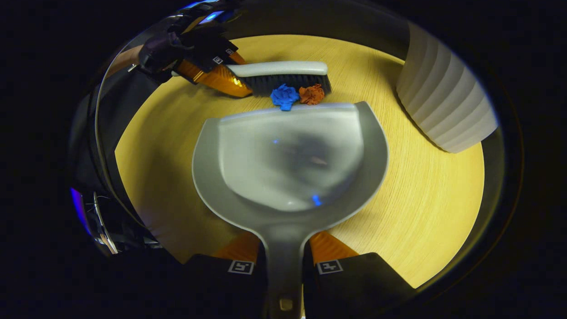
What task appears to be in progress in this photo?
Small crumpled pieces are being swept up.
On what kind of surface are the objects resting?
They are resting on a light, yellowish surface with a wood-like grain.
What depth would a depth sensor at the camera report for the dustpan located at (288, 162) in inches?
The estimated depth of the dustpan located at (288, 162) from the camera is 6.4 inches.
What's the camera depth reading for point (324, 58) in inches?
The distance between the lens and point (324, 58) is 8.8 inches.
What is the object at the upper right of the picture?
It is a pale, ridged object resembling a bin or a planter.
